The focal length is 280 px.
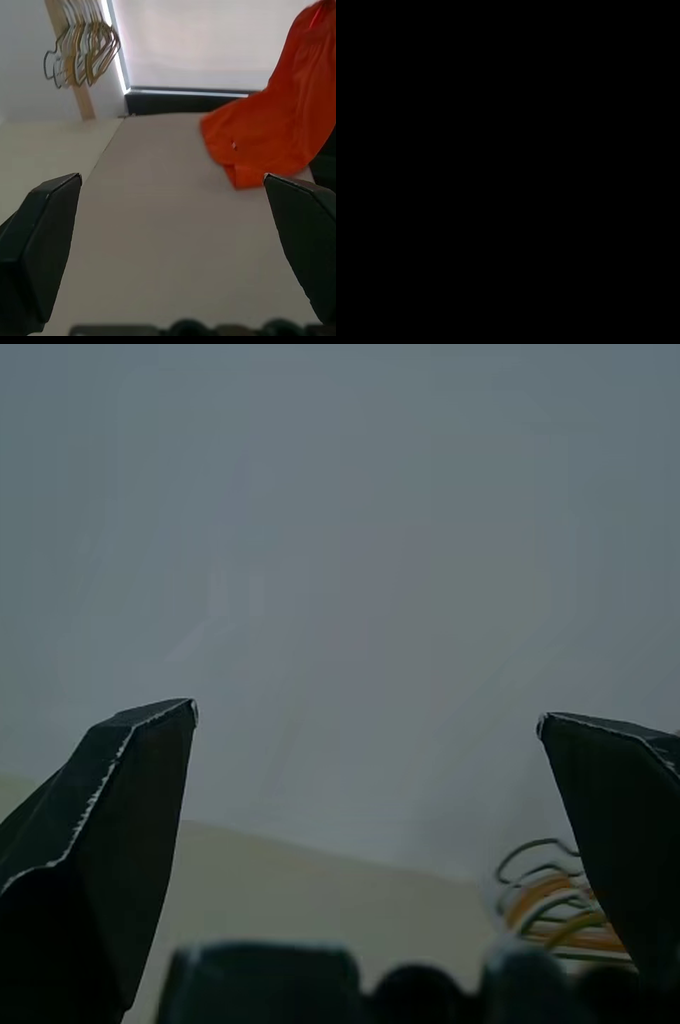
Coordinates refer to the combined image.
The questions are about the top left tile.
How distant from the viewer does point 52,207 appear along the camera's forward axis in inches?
2.86

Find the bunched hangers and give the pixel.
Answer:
[79, 50]

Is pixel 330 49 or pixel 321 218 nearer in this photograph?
pixel 321 218

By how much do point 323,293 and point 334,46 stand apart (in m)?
0.469

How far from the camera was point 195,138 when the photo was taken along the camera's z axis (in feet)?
2.146

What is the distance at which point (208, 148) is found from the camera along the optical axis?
1.943 feet

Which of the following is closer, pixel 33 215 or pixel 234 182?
pixel 33 215

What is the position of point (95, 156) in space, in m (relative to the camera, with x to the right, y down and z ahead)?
(-0.168, -0.027, 0.633)

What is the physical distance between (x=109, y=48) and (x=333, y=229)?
0.861 meters

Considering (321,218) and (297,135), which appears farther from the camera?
(297,135)

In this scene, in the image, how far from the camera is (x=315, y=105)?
45.8cm

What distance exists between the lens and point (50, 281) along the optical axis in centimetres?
7.1

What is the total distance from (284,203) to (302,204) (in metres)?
0.011

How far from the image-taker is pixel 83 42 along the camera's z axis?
0.669m

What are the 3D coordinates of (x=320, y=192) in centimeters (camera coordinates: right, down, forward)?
(4.2, 0.7, 8.0)

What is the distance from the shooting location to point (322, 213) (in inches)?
2.94

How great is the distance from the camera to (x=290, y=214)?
0.091m

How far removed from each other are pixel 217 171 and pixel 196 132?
16.5cm
